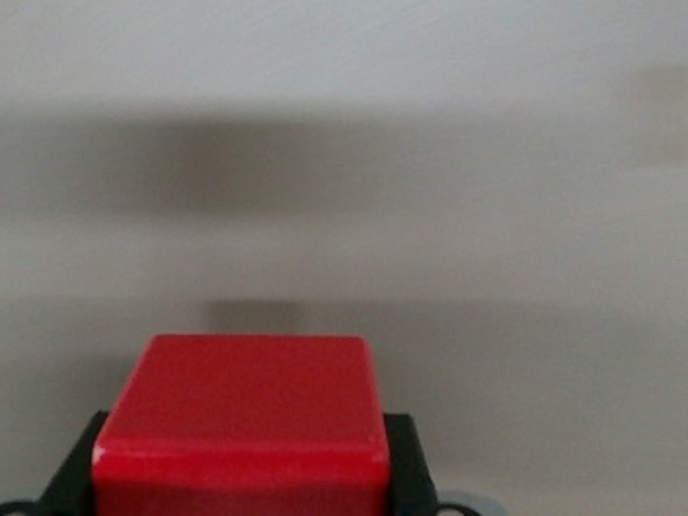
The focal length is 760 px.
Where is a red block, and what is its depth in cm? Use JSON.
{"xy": [242, 442], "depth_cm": 12.9}
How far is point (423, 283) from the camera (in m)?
0.218
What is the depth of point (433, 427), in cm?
22.5
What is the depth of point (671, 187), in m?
0.216
